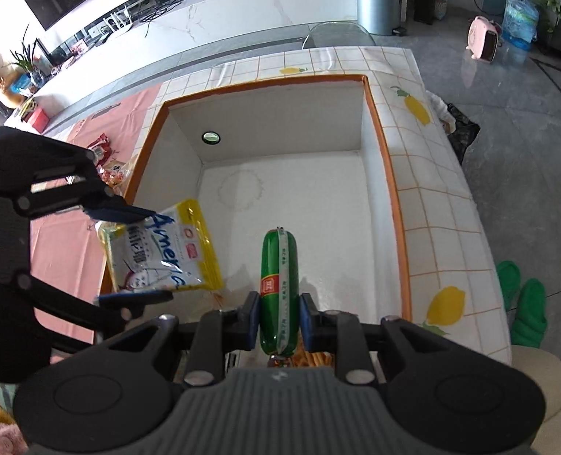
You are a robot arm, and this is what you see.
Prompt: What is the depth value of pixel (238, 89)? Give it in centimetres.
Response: Approx. 24.6 cm.

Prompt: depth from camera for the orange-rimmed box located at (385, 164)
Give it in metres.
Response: Approx. 0.186 m.

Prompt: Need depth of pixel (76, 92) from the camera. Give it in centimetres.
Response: Approx. 145.8 cm.

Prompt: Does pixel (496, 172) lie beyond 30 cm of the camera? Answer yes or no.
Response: Yes.

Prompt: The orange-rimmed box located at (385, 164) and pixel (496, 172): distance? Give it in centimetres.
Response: Approx. 84.6 cm.

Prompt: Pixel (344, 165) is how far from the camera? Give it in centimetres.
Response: Approx. 31.2 cm.

